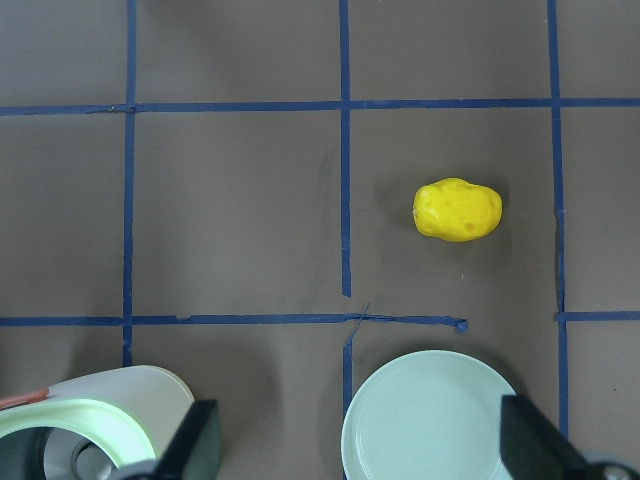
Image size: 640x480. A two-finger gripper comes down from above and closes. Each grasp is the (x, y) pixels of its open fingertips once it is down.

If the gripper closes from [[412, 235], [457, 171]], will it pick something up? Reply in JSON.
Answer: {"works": true}

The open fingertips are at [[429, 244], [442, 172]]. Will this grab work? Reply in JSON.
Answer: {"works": true}

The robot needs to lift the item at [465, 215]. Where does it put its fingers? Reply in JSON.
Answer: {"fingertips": [[443, 250], [464, 173]]}

